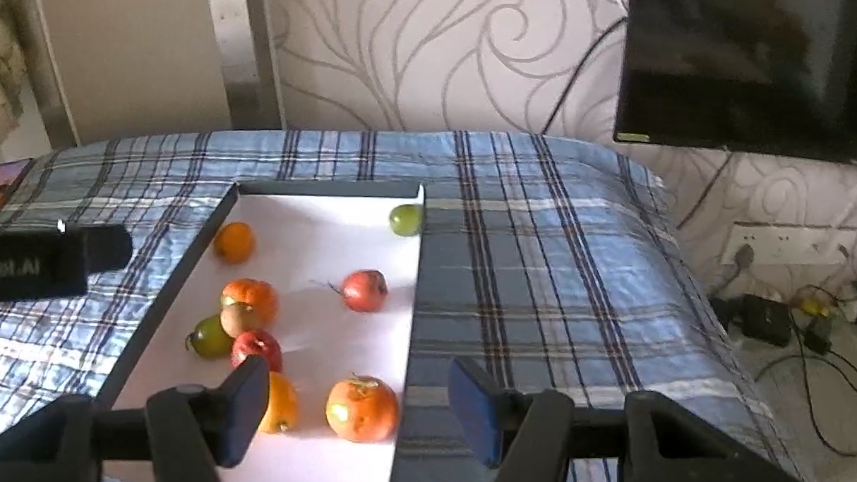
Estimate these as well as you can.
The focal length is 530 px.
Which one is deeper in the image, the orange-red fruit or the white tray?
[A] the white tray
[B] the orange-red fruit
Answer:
A
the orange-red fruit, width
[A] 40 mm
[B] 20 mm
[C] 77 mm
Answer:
A
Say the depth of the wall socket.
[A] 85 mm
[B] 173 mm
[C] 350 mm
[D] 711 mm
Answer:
D
